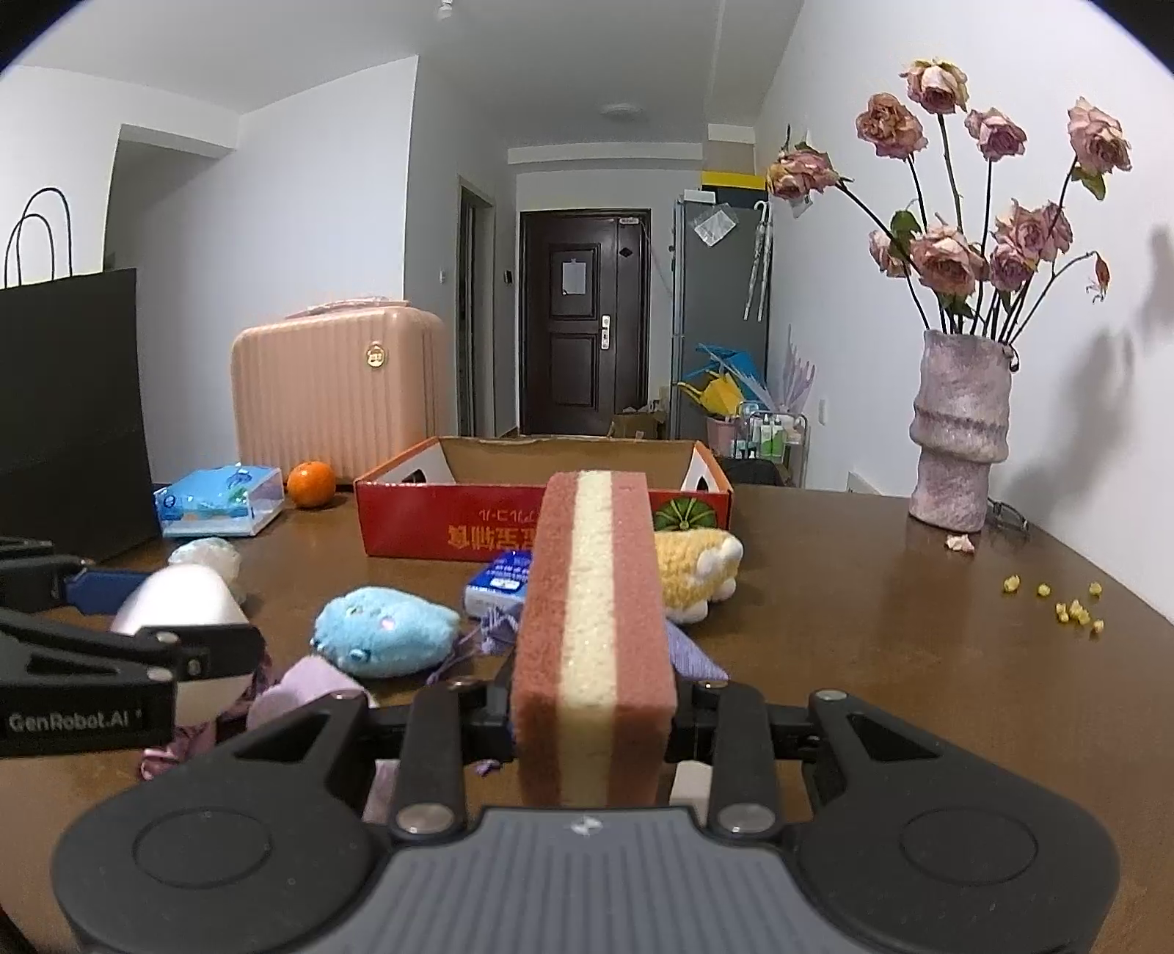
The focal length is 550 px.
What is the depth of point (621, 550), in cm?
12.9
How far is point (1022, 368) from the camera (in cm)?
63.3
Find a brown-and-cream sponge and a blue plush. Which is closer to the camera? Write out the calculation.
Brown-and-cream sponge: pixel (595, 624), depth ≈ 10.6 cm
Blue plush: pixel (386, 632), depth ≈ 29.2 cm
Comparison: 10.6 < 29.2
Closer to the camera: brown-and-cream sponge
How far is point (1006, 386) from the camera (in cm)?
49.5
